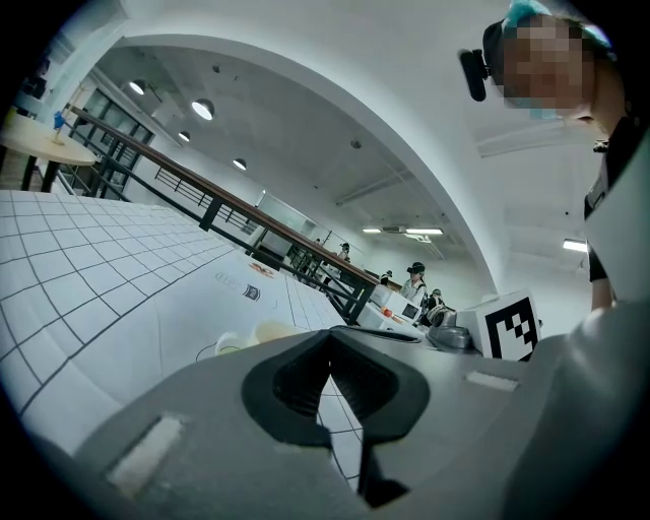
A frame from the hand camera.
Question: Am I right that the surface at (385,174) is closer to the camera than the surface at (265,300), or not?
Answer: no

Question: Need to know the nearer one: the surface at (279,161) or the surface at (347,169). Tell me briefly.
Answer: Looks like the surface at (347,169).

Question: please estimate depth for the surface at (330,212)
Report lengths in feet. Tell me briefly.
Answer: Somewhere near 14.8 ft.

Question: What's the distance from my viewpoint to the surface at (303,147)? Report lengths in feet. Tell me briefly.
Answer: About 10.0 ft from the camera.

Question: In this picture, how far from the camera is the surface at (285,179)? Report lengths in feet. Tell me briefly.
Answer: 13.6 ft from the camera.

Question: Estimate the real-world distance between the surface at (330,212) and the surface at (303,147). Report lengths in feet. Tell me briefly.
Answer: Best guess: 6.5 ft.

